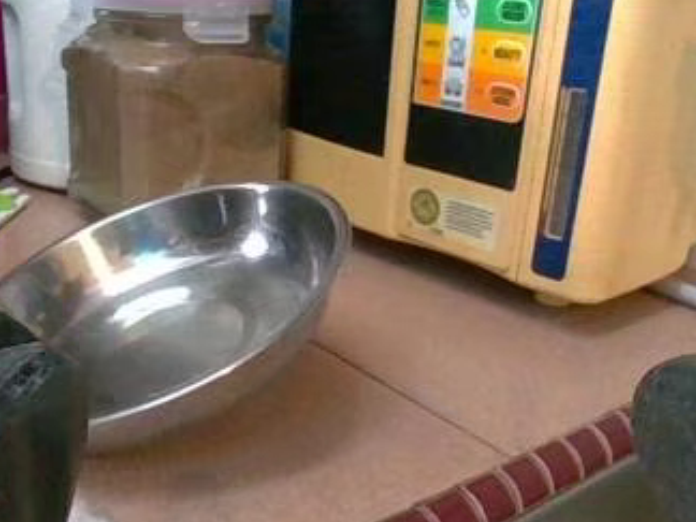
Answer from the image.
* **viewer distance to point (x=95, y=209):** 53.3 cm
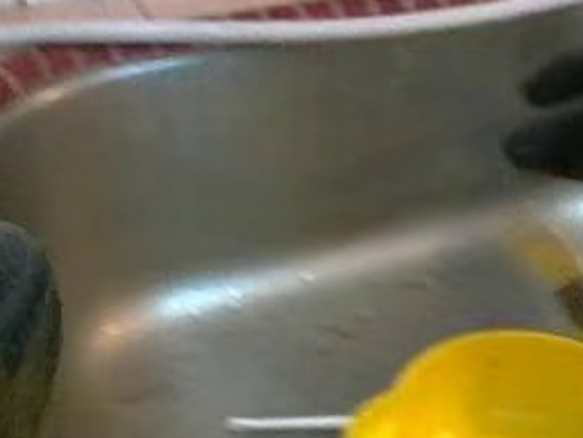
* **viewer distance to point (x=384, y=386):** 44.6 cm
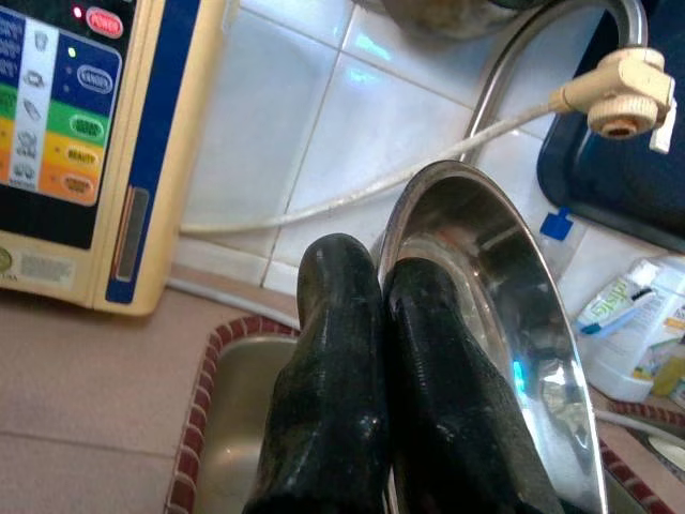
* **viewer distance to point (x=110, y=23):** 25.0 cm
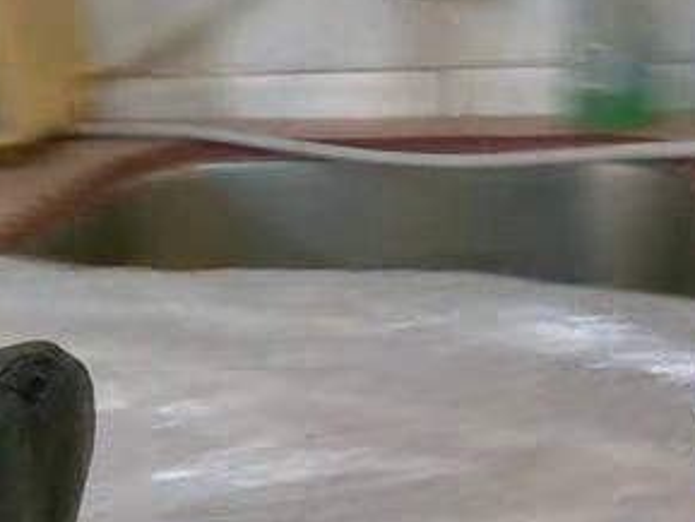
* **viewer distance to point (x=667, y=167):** 62.8 cm
